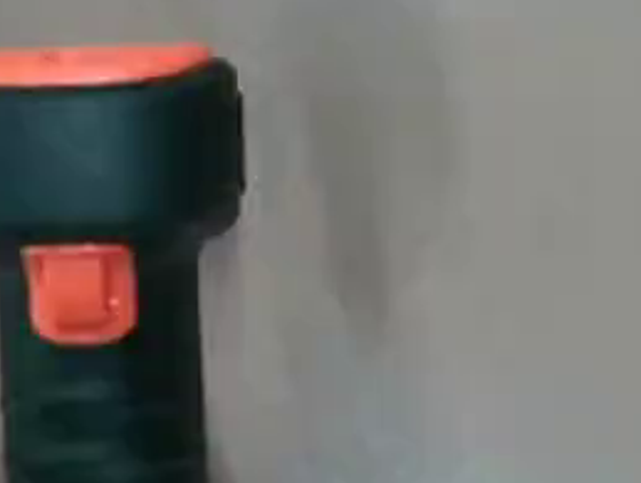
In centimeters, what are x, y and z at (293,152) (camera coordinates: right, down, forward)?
(-0.6, -1.8, 20.1)

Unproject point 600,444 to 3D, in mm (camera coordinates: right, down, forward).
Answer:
(63, 46, 218)

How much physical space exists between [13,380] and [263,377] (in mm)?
76

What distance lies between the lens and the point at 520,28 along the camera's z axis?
0.201 meters

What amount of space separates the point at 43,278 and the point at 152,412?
1.03 inches

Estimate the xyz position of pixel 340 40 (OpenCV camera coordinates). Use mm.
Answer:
(4, -41, 198)

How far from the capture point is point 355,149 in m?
0.202

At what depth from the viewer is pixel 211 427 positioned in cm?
20.8

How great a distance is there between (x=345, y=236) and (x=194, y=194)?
0.239 feet

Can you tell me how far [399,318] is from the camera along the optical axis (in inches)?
8.21

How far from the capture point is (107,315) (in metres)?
0.132

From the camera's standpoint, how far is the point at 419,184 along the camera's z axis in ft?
0.670

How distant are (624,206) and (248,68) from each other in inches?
3.37

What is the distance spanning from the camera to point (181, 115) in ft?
0.433

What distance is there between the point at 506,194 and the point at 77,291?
106mm

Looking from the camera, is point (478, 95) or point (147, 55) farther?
point (478, 95)

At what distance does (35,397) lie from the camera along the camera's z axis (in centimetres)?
13.7

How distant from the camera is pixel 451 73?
201 millimetres

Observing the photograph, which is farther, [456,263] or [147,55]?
[456,263]

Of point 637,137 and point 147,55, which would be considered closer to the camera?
point 147,55
